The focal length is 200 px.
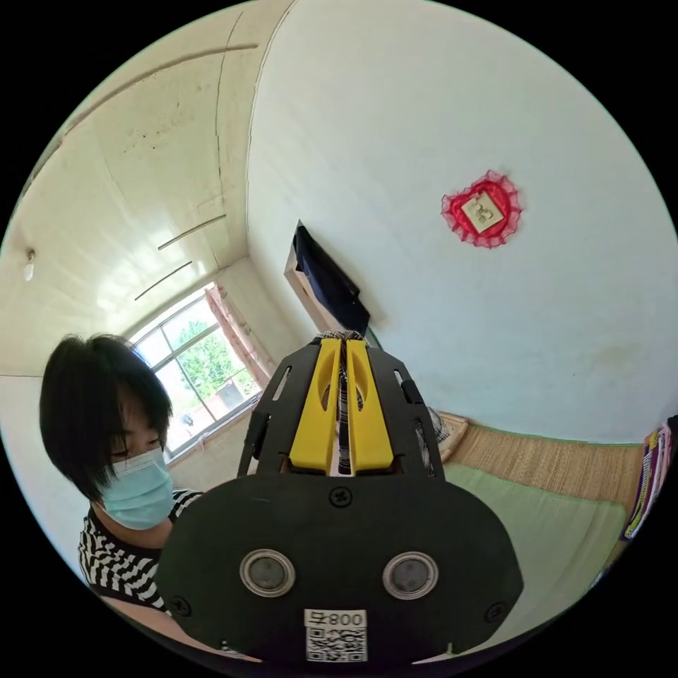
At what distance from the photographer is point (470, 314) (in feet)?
1.94

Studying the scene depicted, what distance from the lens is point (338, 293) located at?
1010 millimetres

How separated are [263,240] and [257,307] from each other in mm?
1093

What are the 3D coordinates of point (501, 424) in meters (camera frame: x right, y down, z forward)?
(0.728, 0.365, 0.689)

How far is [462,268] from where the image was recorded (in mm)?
523

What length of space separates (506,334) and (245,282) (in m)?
2.93

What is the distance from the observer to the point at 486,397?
0.71 meters

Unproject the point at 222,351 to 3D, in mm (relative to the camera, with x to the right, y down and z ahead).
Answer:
(-1694, 90, 2505)

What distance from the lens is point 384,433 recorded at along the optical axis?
0.07 m

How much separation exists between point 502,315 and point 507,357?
0.531ft

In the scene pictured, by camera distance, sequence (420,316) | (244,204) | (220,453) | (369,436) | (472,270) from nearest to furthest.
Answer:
(369,436) < (472,270) < (420,316) < (244,204) < (220,453)

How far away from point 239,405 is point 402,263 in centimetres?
259.0

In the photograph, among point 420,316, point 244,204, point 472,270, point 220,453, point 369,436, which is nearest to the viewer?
point 369,436

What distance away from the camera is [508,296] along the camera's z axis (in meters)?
0.44

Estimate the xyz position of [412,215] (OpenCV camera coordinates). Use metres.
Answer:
(0.227, -0.419, 0.542)

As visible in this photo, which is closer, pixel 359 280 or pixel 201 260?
pixel 359 280

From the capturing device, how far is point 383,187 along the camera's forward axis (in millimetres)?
547

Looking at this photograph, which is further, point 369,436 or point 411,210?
point 411,210

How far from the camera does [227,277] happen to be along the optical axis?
2468 mm

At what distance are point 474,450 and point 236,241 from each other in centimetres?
288.0

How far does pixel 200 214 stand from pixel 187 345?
1884 millimetres

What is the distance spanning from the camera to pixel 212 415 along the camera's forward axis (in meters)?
2.32

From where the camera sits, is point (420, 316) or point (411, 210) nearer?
point (411, 210)
